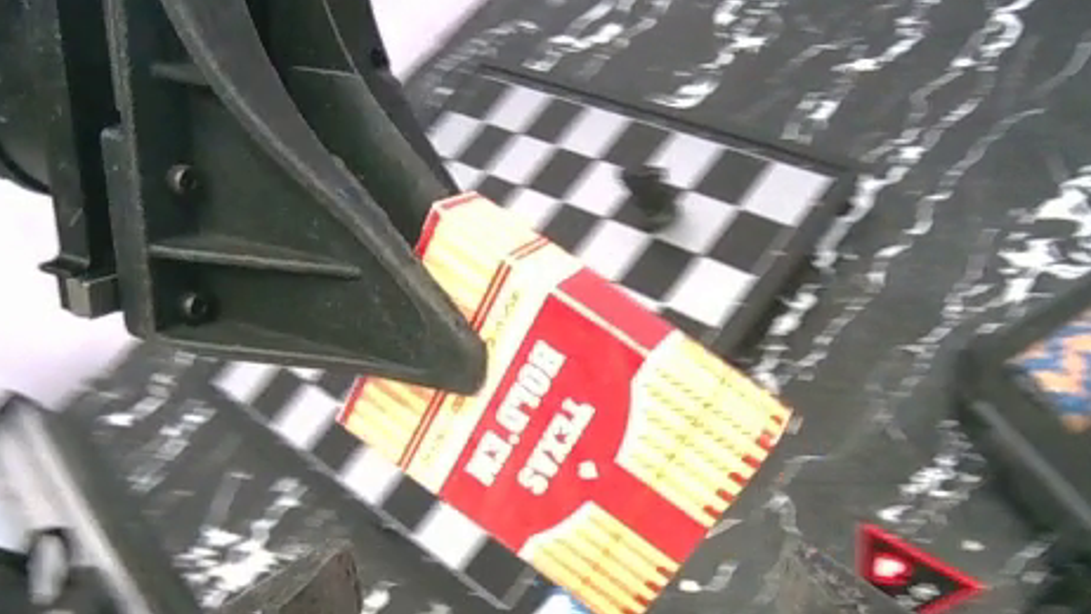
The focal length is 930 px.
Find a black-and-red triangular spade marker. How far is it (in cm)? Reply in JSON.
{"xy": [893, 565], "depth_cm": 40.0}
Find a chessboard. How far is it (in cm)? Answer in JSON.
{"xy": [704, 220], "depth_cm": 51.5}
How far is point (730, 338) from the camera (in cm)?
47.2
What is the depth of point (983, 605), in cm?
38.4
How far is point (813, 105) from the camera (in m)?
0.55
